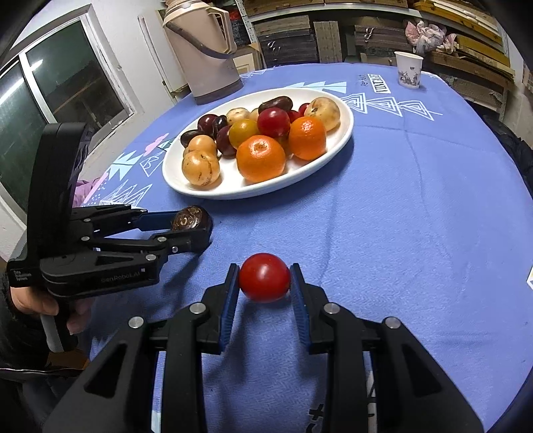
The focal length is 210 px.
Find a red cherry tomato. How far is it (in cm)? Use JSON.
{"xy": [263, 275], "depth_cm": 10.7}
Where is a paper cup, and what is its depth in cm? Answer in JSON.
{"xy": [406, 71], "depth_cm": 28.0}
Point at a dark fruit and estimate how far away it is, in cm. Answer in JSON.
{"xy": [272, 121], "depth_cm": 18.0}
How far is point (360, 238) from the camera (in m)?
0.148
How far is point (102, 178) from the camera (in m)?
0.397
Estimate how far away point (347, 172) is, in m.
0.195
